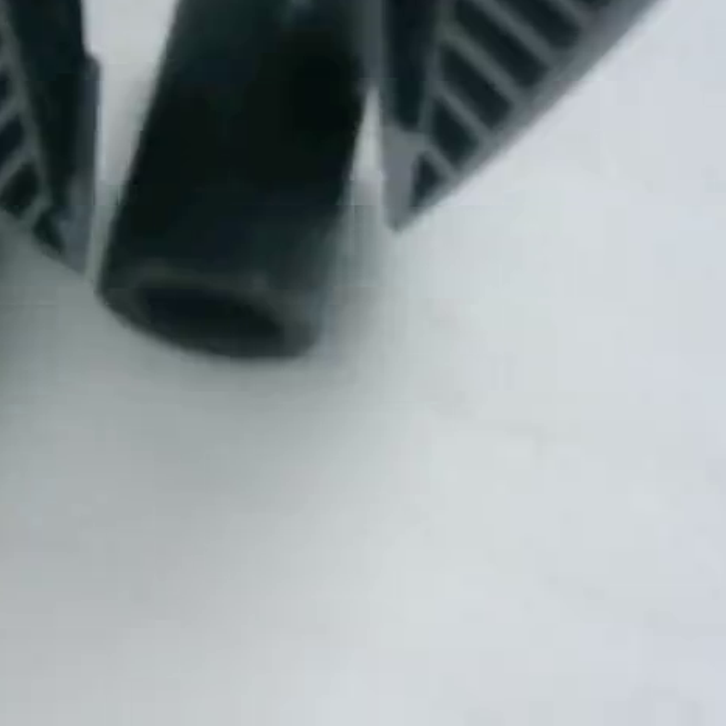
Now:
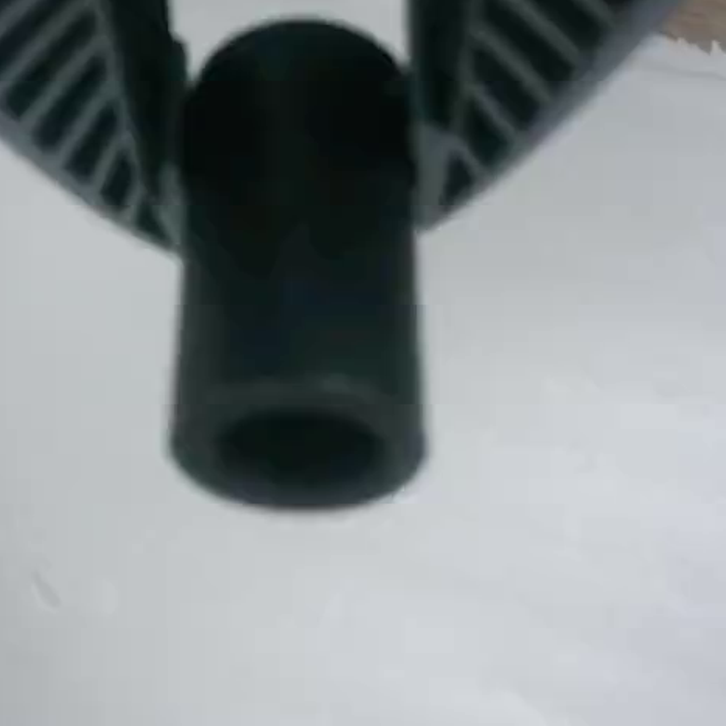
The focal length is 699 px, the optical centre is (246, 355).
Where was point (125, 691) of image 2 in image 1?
out of view
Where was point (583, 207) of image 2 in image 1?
[607, 700]
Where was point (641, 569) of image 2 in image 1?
out of view
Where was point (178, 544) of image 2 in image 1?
out of view
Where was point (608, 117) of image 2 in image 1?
[675, 580]
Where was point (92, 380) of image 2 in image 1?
out of view
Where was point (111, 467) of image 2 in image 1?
out of view
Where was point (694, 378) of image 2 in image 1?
out of view
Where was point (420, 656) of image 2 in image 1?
out of view
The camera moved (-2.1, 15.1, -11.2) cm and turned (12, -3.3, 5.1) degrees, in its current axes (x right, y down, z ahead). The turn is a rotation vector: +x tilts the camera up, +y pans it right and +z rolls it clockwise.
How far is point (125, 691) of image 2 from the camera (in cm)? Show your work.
Match in image 1: out of view, so can't triangulate
Depth ≈ 25.9 cm
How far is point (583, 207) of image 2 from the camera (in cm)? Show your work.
Match in image 1: (607, 700)
Lens distortion: small
Corrected for the turn = (607, 700) rotated by (-12, 3.3, -5.1) degrees = (757, 880)
Parallax in y = 880 − 207 = 673 px
Pixels from centre = 880 − 355 = 525 px
Depth = (focal length × move down − pixels from centre × move ahead) ÷ parallax = (699 × 15.1 − 525 × (-11.2)) ÷ 673 = (10554.9 − (-5880)) ÷ 673 = 16434.9 ÷ 673 = 24.4 cm
